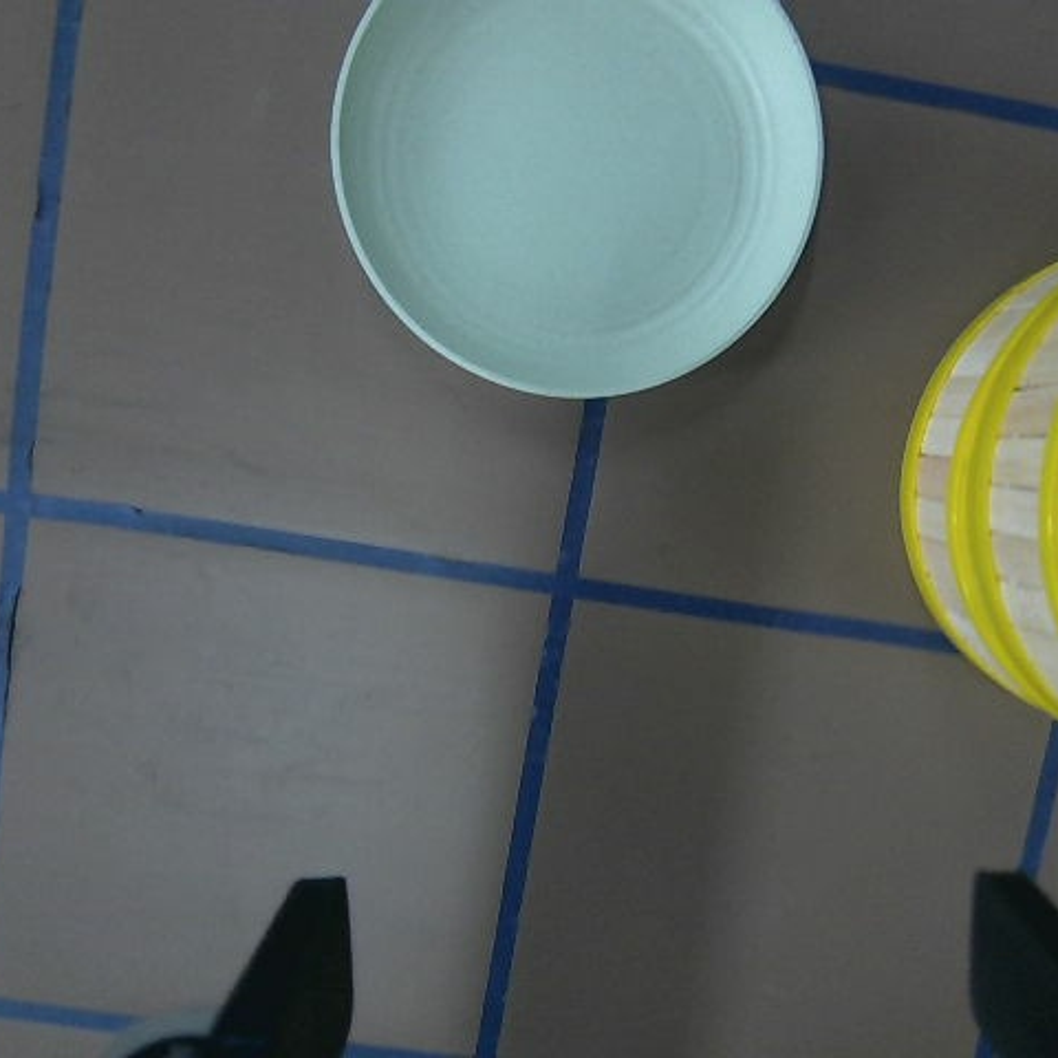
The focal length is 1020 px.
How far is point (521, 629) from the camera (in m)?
0.46
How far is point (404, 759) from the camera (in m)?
0.46
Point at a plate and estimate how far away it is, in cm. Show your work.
Position in the image: (576, 186)
Edges: (338, 198), (816, 198)
Size in pixels = 816 - 338 = 478 px
Actual size ≈ 19.4 cm
Depth = focal length * actual size / size in pixels = 1020 * 19.4 / 478 = 41.4 cm
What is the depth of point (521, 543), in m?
0.46
